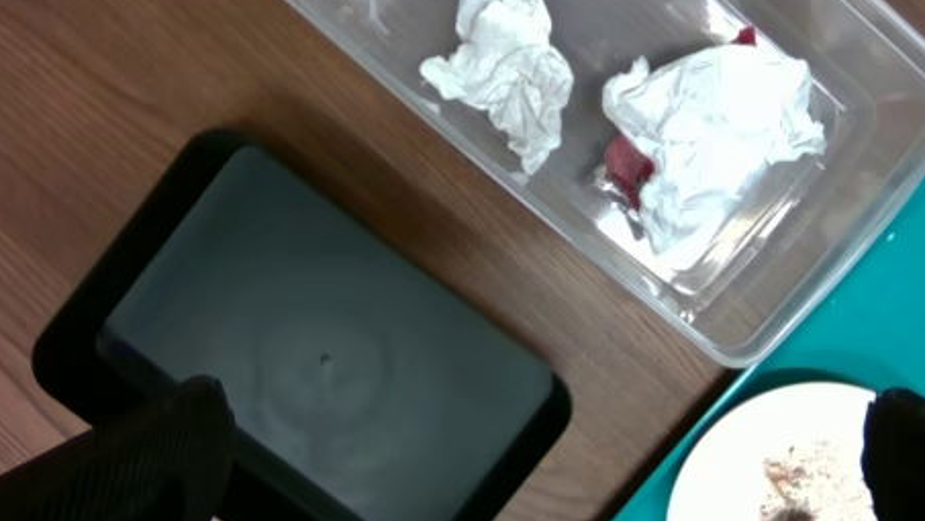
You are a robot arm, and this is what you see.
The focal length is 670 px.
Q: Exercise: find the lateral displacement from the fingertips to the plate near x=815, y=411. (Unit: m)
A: About 0.166 m to the right.
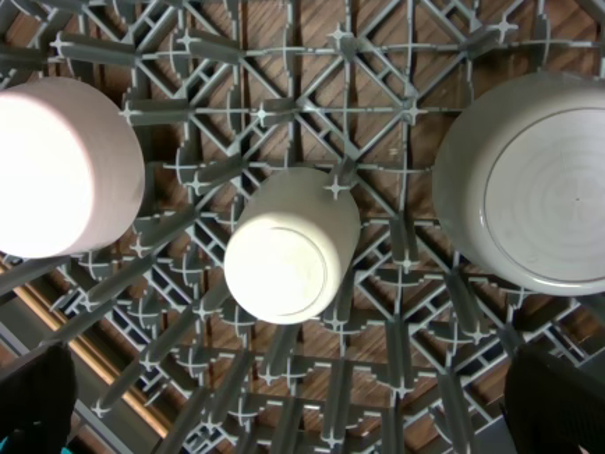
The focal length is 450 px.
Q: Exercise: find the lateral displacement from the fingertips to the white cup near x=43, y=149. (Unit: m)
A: About 0.139 m to the left.
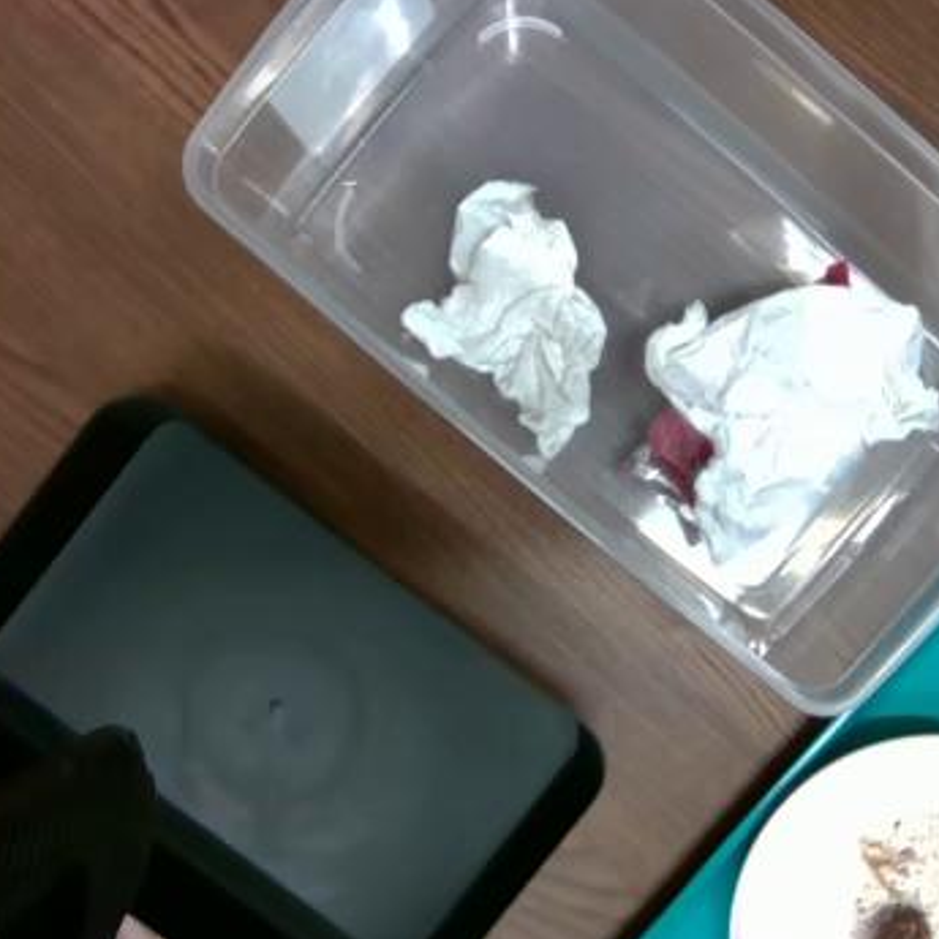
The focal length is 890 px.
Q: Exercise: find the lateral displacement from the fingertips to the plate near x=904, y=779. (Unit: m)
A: About 0.155 m to the right.
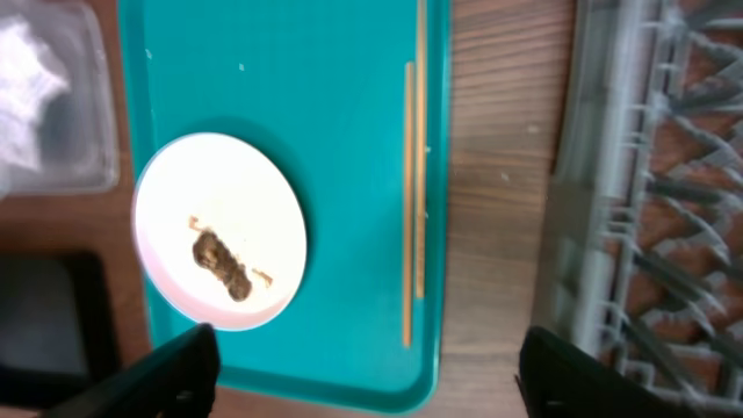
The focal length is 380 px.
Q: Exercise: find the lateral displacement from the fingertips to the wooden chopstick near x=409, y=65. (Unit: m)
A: About 0.031 m to the right.
